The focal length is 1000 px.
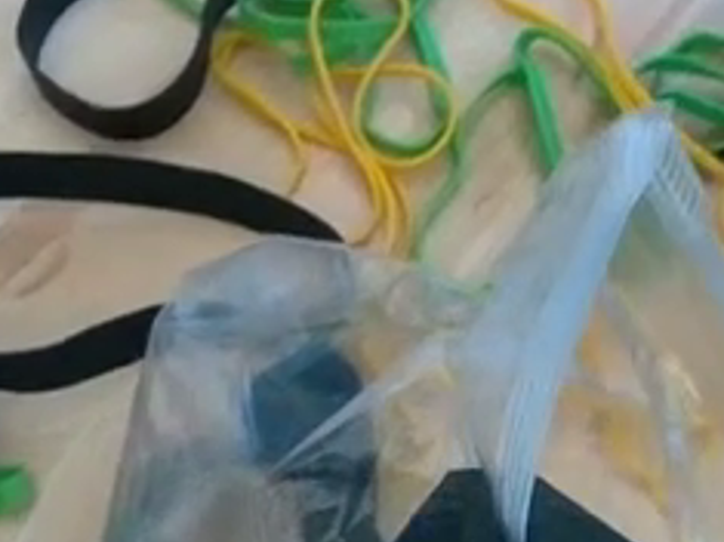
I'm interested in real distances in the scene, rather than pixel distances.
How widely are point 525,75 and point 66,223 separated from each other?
0.130 m

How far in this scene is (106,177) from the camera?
262 mm

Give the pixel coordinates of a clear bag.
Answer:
[300, 438]

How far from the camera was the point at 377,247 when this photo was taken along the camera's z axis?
0.844 ft

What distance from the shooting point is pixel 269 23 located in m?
0.280

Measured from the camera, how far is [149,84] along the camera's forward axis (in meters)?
0.284

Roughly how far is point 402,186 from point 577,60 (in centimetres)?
6.5

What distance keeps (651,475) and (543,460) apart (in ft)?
0.082

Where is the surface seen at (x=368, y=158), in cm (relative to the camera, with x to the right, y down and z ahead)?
(0.2, -2.9, 26.7)

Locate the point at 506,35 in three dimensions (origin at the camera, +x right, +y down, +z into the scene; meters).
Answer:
(0.042, -0.067, 0.291)

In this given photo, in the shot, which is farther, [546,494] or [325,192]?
[325,192]

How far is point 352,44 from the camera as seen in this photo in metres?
0.282

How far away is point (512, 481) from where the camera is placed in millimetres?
94

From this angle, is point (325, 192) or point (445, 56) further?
point (445, 56)

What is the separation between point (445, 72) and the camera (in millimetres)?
282

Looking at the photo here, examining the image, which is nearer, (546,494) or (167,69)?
(546,494)

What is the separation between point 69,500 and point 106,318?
4.7 centimetres

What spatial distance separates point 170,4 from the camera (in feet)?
0.975
